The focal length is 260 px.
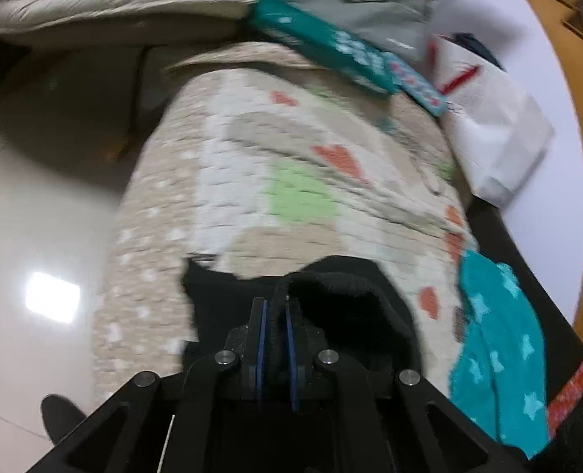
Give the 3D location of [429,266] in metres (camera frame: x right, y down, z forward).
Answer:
(0.231, 0.049, 0.392)

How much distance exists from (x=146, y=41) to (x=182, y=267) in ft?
1.17

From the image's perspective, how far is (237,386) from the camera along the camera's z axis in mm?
67

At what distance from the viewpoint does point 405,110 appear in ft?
1.75

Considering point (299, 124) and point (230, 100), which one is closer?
point (230, 100)

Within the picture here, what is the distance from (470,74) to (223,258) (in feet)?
2.35

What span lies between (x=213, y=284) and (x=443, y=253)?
1.407ft

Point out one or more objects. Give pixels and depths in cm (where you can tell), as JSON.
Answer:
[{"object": "black pants", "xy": [345, 303]}, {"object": "teal blanket", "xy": [502, 354]}, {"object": "quilt", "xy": [298, 188], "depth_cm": 28.6}]

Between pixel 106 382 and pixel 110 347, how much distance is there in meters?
0.03

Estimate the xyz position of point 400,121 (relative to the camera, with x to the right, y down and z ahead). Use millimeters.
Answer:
(257, -268, 535)

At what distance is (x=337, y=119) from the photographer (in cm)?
42.0

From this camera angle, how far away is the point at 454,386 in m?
0.30

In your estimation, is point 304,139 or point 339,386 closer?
point 339,386

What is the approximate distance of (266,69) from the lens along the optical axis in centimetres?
38.1

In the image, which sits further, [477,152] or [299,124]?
[477,152]

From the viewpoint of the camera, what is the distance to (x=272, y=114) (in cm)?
32.2

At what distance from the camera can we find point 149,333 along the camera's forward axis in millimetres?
169

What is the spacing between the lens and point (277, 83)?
1.234ft
